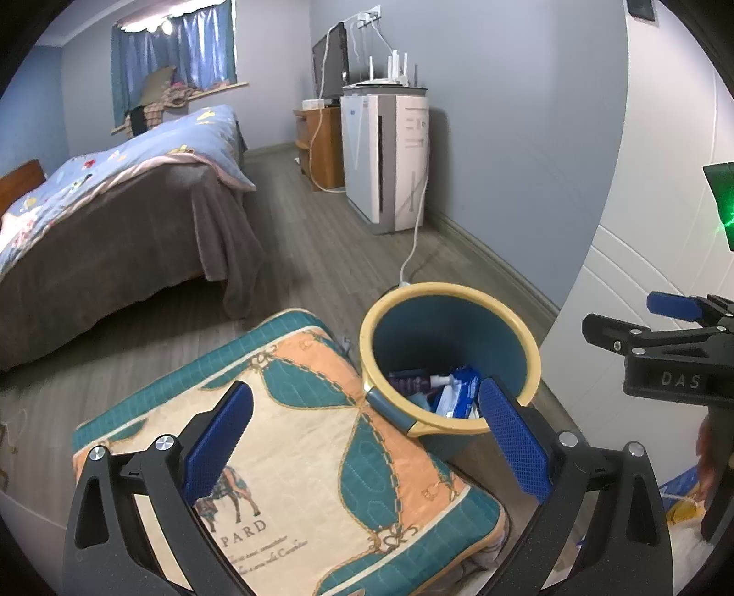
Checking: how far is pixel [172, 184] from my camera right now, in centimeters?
It's 54.1 centimetres away.
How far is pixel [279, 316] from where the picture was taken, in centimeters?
45.3 centimetres, roughly.
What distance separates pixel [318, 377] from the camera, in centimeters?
36.4 centimetres from the camera.
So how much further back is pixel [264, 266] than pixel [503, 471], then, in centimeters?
The gap is 54.4 centimetres.
